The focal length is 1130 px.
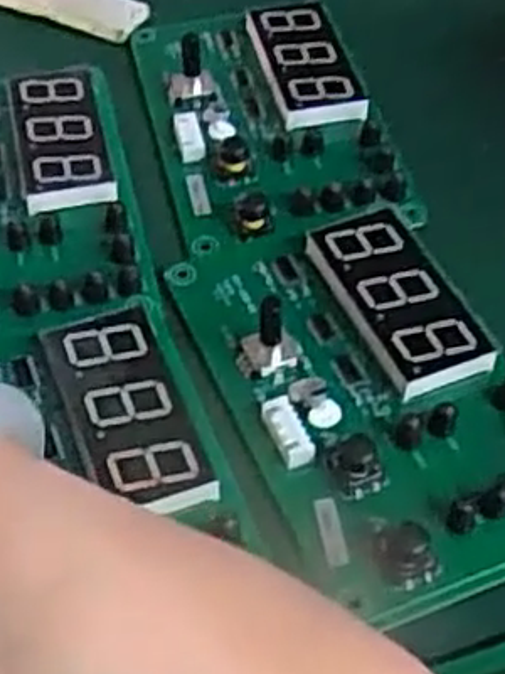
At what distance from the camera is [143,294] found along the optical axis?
0.329 metres

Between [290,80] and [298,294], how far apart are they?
93mm

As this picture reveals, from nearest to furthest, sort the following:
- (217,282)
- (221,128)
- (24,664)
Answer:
(24,664), (217,282), (221,128)

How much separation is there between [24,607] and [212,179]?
23.7 cm

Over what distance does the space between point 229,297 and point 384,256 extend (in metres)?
0.046

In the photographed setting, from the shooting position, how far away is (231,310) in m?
0.328

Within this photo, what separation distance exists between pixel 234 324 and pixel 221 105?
0.094 m

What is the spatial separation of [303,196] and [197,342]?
6.6 centimetres

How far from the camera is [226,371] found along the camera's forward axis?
31.7cm

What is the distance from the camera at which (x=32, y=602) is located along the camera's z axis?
0.476ft

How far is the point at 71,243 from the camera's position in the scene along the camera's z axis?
341 mm

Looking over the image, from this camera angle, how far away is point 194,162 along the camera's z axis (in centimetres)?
37.1

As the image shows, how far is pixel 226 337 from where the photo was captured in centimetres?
32.0

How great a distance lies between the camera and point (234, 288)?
0.333 meters

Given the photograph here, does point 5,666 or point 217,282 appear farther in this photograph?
point 217,282

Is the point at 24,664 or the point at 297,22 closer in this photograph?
the point at 24,664

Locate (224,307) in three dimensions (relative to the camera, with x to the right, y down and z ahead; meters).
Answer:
(-0.008, -0.009, 0.329)

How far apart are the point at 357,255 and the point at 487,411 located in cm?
5.8

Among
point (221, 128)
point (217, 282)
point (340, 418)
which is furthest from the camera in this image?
point (221, 128)

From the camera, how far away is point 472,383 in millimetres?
315

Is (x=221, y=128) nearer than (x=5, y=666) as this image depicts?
No

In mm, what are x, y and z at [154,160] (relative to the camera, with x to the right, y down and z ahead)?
(-33, -60, 379)

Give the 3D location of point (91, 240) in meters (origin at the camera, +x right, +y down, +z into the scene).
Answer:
(-0.049, -0.029, 0.340)
